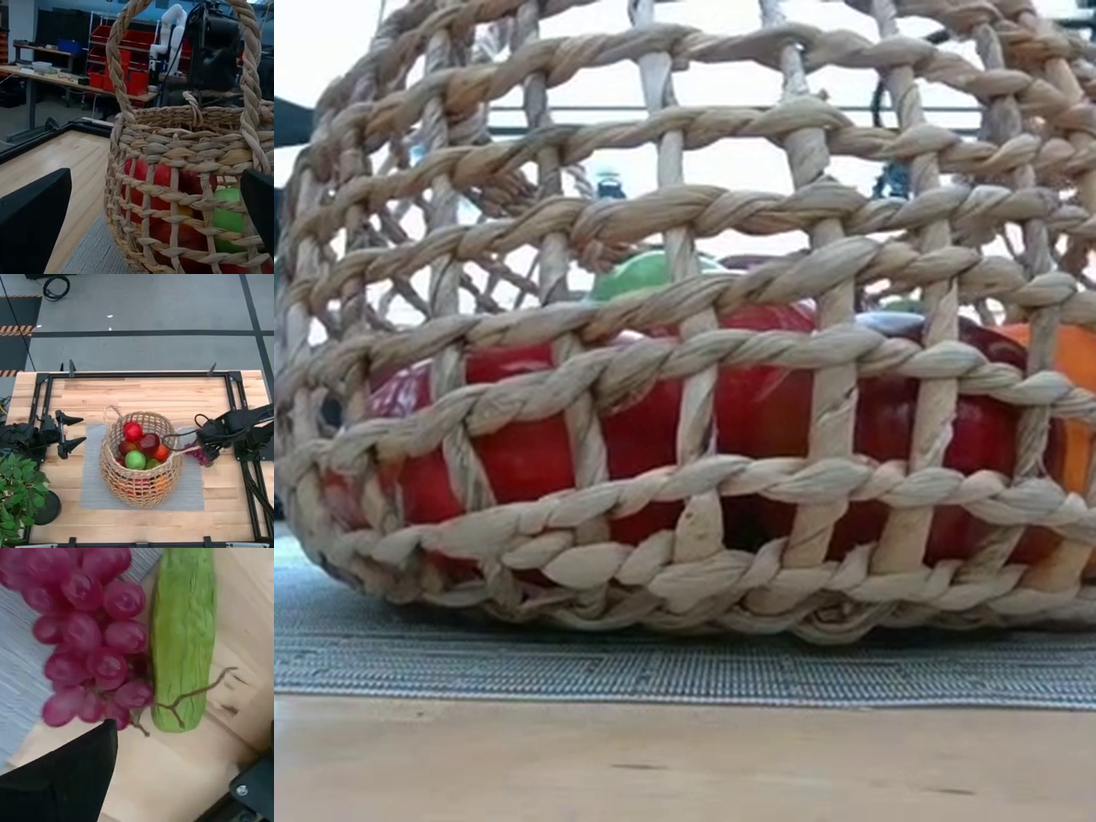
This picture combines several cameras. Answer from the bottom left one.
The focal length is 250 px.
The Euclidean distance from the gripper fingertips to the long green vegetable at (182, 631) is 5.5 centimetres.
